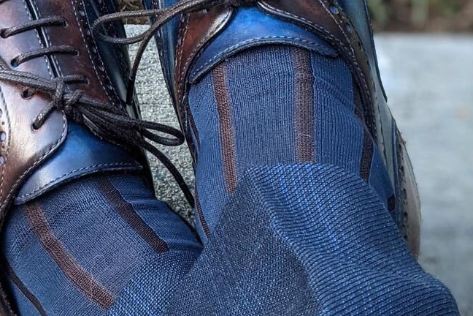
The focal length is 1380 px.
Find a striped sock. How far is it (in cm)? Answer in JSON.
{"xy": [277, 123], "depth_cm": 49.7}
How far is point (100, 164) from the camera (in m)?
0.51
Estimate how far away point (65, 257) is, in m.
0.50
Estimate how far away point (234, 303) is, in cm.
43.0
